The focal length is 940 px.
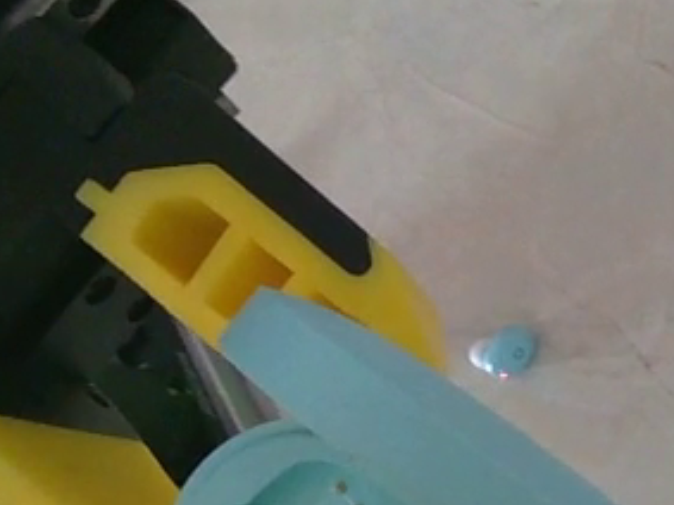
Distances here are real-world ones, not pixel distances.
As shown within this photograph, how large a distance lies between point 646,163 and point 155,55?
9.06 inches

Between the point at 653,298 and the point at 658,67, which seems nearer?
the point at 653,298

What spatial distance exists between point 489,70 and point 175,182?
29.9cm

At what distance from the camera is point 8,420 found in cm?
14.0

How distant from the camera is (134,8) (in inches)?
6.19

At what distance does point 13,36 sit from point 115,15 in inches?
0.94

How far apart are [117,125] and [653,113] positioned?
0.262m

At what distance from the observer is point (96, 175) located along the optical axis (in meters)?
0.129

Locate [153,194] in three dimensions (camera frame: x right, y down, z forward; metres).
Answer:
(-0.024, -0.008, 0.128)

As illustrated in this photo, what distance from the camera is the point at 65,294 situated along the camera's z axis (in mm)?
167

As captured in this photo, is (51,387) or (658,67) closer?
(51,387)

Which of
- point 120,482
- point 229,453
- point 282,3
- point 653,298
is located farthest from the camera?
point 282,3

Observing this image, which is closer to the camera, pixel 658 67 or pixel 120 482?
pixel 120 482

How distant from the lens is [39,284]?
0.161m

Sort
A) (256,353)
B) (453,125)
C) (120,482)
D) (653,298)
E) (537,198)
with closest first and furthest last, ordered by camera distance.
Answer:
(256,353) < (120,482) < (653,298) < (537,198) < (453,125)

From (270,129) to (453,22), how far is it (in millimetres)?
123

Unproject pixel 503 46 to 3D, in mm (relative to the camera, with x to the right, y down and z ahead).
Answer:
(72, -88, 403)

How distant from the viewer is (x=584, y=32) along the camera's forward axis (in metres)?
0.375

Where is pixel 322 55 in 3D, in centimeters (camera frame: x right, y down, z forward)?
(-0.7, -10.1, 48.9)

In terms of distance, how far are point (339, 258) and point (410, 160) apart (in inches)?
11.98

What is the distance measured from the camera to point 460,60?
0.420 metres

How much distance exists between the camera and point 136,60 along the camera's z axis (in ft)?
0.526

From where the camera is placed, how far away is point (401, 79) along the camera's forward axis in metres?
0.443
